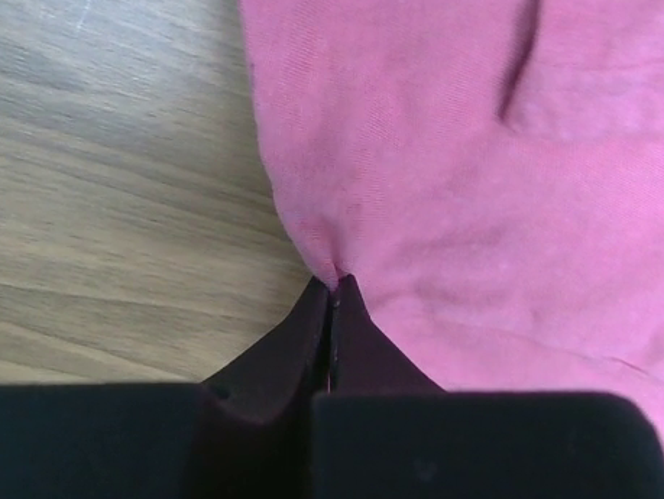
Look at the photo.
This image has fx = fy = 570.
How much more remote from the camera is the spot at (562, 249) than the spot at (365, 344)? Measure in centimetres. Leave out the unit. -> 6.6
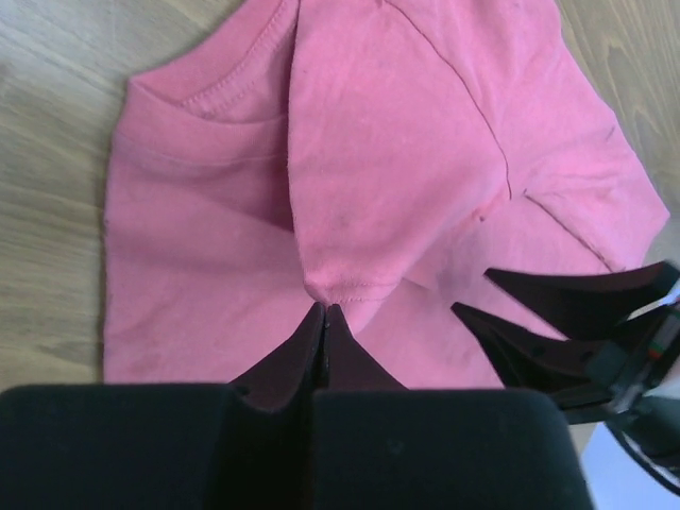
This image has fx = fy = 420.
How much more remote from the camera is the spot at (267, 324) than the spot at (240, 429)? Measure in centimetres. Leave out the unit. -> 20.0
